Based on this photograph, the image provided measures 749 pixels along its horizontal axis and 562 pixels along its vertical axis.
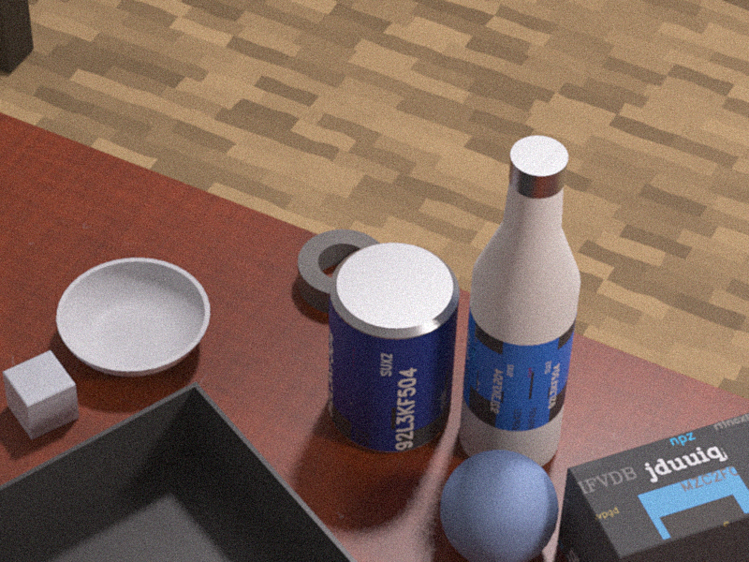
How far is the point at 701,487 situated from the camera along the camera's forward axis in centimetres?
121.1

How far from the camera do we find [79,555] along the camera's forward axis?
1.253 metres

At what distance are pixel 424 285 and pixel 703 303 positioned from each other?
1117mm

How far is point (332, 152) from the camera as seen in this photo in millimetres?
2470

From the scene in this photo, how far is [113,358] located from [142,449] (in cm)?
10.1

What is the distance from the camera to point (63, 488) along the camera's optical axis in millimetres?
1243

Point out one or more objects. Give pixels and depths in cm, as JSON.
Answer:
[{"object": "ball", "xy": [499, 508], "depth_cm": 121.1}, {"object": "cube", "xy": [40, 394], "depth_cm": 129.6}]

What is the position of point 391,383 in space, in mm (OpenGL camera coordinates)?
(10, -59, -1262)

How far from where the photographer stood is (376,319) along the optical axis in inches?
48.69

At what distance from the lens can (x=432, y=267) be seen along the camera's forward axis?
126.5cm

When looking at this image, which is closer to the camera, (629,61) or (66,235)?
(66,235)

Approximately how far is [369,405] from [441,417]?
5.2 cm

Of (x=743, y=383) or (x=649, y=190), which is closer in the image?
(x=743, y=383)

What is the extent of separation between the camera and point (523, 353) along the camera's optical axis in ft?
4.018

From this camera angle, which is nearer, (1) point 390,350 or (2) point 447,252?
(1) point 390,350

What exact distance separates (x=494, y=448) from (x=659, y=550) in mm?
139

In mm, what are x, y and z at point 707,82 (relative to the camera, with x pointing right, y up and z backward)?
(386, 230, -2563)

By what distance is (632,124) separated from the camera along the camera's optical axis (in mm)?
2513
